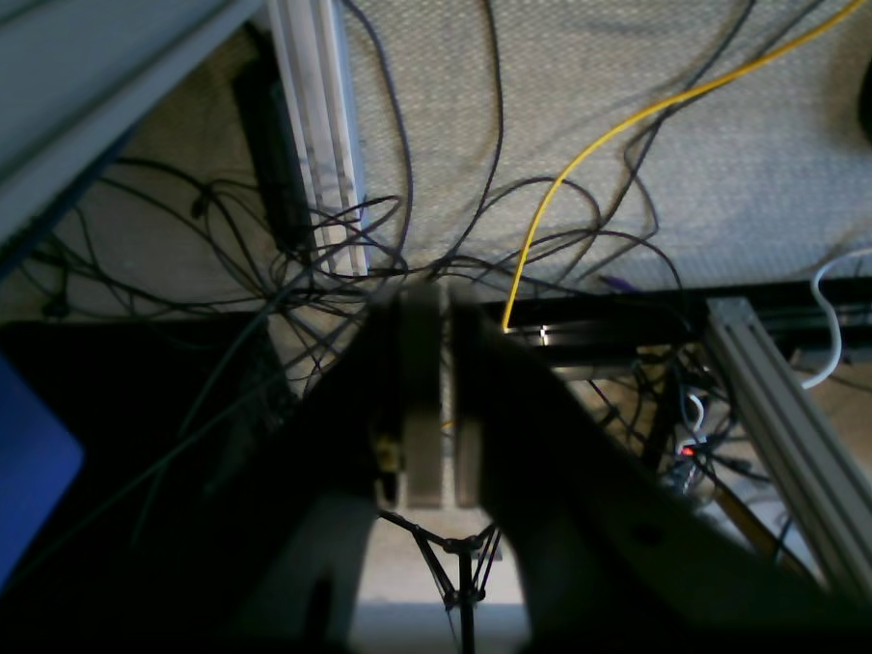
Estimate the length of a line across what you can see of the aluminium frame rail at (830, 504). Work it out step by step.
Physical size ≈ 8.4 cm
Opposite edges: (796, 526), (866, 482)
Size in pixels = √((866 - 796)² + (526 - 482)²) = 83 px
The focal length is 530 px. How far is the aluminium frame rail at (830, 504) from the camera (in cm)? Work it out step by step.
Distance from the camera = focal length · physical size / size in pixels = 530 · 8.4 / 83 = 53.6 cm
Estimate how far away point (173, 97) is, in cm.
60.7
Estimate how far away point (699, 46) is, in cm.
57.1
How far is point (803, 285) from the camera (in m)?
0.785
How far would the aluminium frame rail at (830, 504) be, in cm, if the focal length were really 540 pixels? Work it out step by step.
Distance from the camera = focal length · physical size / size in pixels = 540 · 8.4 / 83 = 54.7 cm
